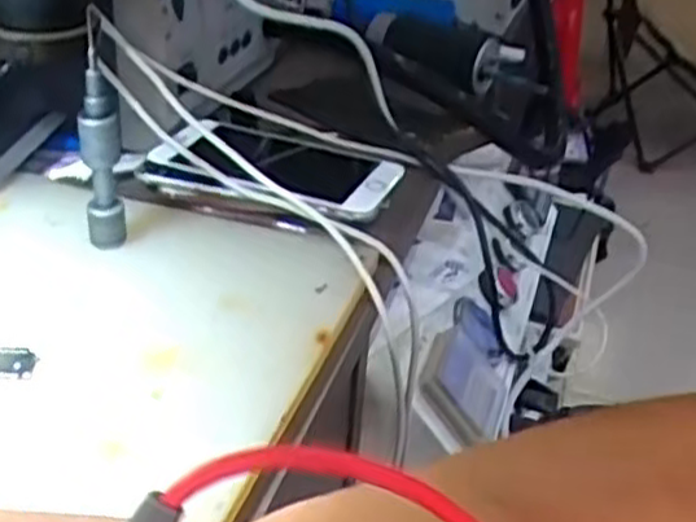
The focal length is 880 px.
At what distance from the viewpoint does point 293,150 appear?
52.0cm

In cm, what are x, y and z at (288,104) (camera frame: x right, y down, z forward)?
(-4.0, -10.6, 59.6)

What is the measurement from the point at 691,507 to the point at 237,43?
388 mm

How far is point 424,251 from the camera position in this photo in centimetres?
55.9

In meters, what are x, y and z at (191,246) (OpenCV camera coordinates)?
(-0.078, -0.007, 0.433)

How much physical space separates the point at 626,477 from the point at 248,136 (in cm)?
31.4

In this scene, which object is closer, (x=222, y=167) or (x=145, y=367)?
(x=145, y=367)

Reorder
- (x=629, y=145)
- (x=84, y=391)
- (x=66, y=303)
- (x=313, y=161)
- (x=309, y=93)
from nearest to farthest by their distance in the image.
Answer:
(x=84, y=391) → (x=66, y=303) → (x=313, y=161) → (x=309, y=93) → (x=629, y=145)

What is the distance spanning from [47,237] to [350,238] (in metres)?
0.147

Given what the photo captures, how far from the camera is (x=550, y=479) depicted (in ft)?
0.894

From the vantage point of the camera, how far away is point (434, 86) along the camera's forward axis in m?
0.594

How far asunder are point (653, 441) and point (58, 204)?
30.4cm

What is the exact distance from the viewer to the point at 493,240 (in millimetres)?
577

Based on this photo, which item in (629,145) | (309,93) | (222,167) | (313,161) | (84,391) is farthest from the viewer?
(629,145)

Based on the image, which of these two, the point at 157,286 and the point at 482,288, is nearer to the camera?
the point at 157,286

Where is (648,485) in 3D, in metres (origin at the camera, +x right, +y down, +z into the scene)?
(0.098, 0.073, 0.295)

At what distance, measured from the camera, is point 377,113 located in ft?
1.735

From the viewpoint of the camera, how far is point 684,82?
2.487m

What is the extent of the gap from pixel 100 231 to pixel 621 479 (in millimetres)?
253

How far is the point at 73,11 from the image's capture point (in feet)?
1.298

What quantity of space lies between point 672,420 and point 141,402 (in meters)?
0.196

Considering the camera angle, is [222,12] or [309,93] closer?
[222,12]

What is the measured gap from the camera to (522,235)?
658 mm
